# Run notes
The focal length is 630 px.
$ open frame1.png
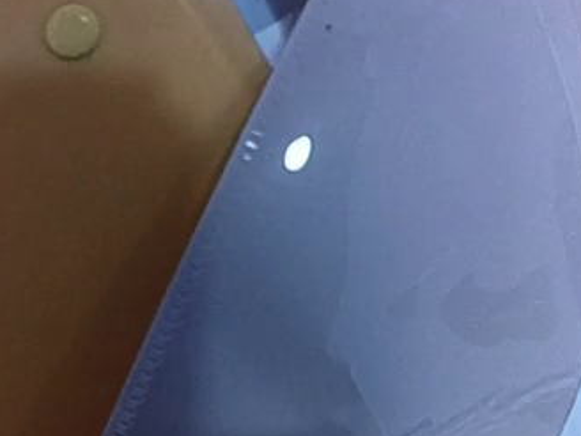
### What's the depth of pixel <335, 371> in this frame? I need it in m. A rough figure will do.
~0.11 metres.

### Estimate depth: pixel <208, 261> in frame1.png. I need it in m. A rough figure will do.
~0.10 metres.

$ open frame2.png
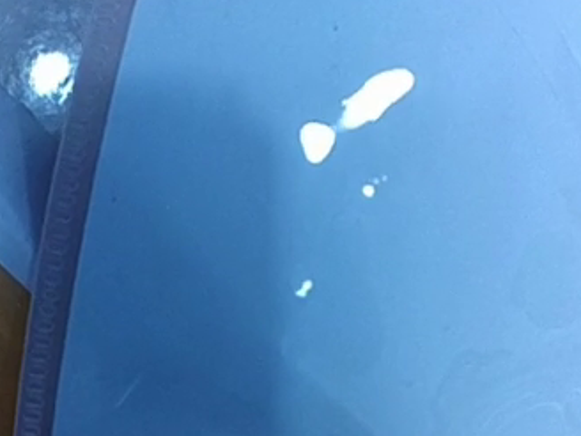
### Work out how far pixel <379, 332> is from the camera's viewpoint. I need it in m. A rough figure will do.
~0.11 metres.

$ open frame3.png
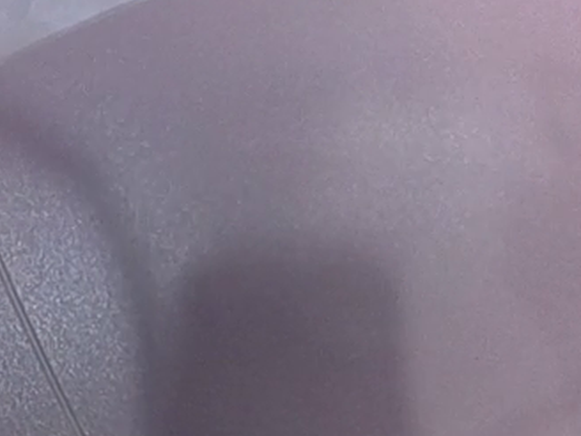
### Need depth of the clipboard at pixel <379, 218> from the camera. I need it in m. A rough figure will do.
~0.11 metres.

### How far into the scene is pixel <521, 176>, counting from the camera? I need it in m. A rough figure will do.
~0.12 metres.

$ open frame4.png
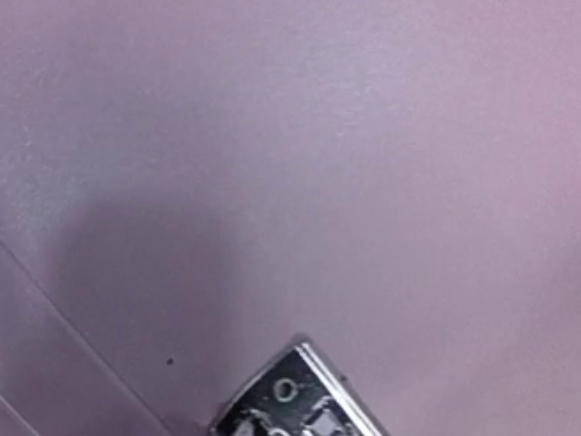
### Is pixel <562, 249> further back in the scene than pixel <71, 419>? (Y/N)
Y.

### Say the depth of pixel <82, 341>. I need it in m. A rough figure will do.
~0.12 metres.

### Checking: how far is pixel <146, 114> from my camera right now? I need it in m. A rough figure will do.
~0.13 metres.

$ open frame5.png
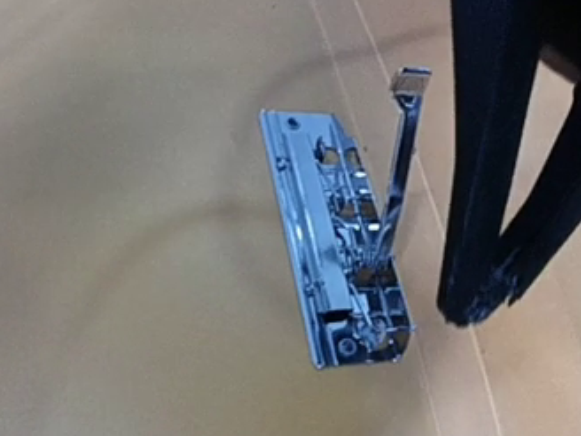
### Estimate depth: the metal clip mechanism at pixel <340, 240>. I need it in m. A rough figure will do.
~0.20 metres.

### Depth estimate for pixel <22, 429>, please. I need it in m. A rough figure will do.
~0.16 metres.

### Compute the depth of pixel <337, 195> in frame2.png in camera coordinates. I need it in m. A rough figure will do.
~0.10 metres.

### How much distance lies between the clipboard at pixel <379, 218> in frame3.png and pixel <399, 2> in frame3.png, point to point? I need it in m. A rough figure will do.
~0.04 metres.

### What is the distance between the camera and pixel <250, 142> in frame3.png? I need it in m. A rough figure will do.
~0.11 metres.

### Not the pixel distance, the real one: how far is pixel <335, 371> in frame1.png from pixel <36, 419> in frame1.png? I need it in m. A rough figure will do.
~0.05 metres.

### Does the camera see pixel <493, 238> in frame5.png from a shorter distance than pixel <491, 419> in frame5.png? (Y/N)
Y.

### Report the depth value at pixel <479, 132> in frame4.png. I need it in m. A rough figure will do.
~0.16 metres.

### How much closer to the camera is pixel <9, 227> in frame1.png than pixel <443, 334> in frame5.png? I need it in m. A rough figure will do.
0.11 metres.

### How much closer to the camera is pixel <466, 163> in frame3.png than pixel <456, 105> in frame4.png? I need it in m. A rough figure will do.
0.05 metres.

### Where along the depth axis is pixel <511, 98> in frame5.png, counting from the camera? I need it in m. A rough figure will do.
~0.11 metres.

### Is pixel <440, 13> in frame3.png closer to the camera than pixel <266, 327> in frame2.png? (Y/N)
N.

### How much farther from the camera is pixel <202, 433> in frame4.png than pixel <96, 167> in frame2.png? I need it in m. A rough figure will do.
0.04 metres.

